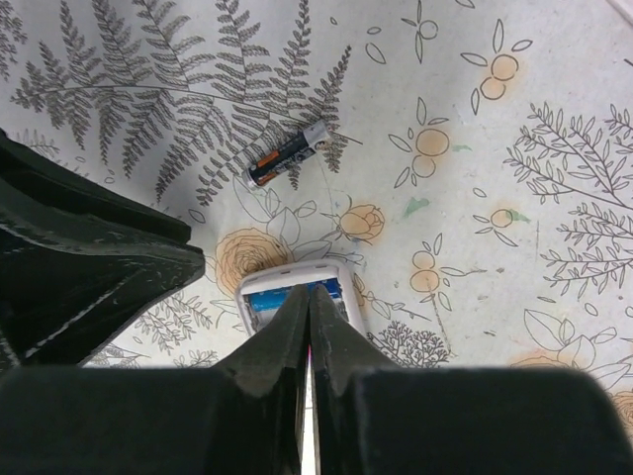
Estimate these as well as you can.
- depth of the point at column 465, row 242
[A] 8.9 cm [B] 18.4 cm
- B
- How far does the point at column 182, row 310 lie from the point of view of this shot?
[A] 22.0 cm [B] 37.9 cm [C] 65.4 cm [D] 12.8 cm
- A
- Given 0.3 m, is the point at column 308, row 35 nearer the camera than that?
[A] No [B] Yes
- B
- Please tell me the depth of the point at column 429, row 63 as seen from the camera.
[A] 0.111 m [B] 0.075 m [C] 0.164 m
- C
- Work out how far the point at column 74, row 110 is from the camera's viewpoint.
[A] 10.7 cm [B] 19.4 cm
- B
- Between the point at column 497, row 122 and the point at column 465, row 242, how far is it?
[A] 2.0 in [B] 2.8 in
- A
